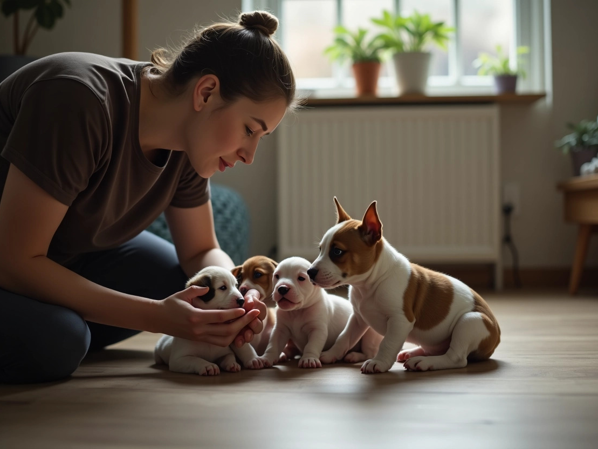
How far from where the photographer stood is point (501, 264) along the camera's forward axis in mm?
3010

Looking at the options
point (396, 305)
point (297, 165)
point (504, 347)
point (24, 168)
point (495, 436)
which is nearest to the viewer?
point (495, 436)

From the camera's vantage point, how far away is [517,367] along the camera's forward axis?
131cm

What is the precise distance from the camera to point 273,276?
4.59 feet

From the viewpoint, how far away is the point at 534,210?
3.11 metres

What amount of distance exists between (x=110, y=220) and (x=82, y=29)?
220 cm

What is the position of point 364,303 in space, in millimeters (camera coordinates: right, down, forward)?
(143, 172, 1348)

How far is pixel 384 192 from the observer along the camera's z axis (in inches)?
119

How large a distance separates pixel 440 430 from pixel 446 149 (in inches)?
88.9

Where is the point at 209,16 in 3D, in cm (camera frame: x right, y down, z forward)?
(-45, -105, 313)

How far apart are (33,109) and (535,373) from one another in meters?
1.08

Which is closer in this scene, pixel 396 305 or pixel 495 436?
pixel 495 436

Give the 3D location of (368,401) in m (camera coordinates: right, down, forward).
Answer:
(0.12, 0.30, 1.05)

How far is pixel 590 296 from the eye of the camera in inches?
103

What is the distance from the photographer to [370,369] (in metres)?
1.27

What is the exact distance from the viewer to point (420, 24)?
292 cm

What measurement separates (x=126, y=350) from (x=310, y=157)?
164 cm

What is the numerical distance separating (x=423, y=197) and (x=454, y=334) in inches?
69.6

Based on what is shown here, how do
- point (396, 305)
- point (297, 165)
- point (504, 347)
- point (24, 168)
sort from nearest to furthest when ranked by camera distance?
1. point (24, 168)
2. point (396, 305)
3. point (504, 347)
4. point (297, 165)

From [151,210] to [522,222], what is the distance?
88.1 inches

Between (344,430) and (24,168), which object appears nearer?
(344,430)

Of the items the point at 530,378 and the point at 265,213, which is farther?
the point at 265,213

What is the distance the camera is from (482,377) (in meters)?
1.21
